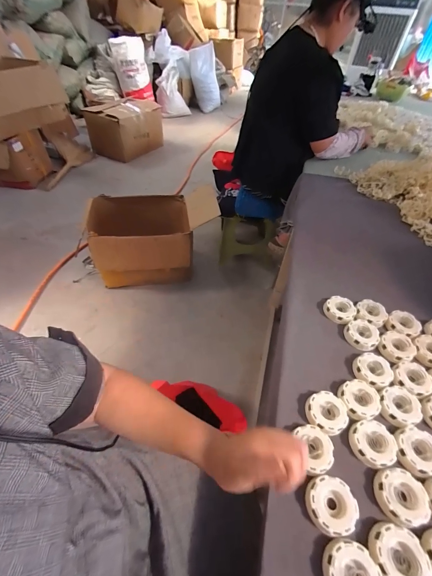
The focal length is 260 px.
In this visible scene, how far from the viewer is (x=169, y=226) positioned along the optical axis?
1.54 metres

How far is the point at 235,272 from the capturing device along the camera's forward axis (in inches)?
74.29

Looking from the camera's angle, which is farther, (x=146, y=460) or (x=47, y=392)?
(x=146, y=460)

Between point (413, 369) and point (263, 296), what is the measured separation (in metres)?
1.07

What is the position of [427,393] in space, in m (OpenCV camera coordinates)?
(0.387, 0.193, 0.478)

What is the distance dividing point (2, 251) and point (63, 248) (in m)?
0.37

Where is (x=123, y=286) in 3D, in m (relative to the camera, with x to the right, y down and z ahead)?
(-0.544, -0.011, 1.540)

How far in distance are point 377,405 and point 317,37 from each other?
1.30 m

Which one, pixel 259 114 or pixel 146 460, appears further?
pixel 259 114

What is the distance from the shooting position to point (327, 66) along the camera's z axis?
968 millimetres

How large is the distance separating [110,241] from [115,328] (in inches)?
16.86

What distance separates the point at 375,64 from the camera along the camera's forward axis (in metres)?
2.03

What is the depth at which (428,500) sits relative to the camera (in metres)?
0.37

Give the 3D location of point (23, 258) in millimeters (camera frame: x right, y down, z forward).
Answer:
(-1281, -194, 1742)

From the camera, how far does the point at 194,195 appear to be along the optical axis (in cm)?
156.8

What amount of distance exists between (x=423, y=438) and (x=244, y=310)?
114.3cm

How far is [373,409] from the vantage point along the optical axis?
1.483 feet

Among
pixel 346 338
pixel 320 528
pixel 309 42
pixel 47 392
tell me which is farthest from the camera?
pixel 309 42

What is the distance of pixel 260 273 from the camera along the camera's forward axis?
74.01 inches

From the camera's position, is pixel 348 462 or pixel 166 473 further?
pixel 166 473

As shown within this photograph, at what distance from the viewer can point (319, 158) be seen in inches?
45.68

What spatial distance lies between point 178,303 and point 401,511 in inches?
50.31

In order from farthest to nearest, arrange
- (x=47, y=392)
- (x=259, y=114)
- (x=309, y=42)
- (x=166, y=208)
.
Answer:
(x=166, y=208) → (x=259, y=114) → (x=309, y=42) → (x=47, y=392)
